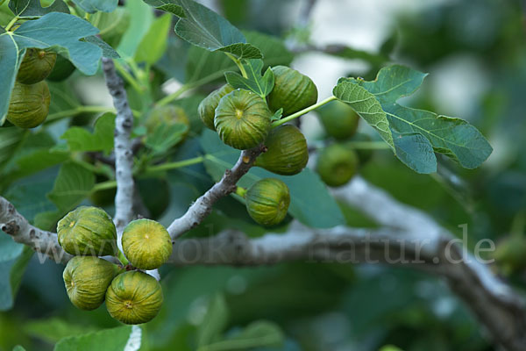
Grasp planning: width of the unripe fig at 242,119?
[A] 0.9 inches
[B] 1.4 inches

B

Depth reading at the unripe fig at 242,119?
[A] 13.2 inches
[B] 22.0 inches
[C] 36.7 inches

B

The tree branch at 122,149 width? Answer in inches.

0.5 inches

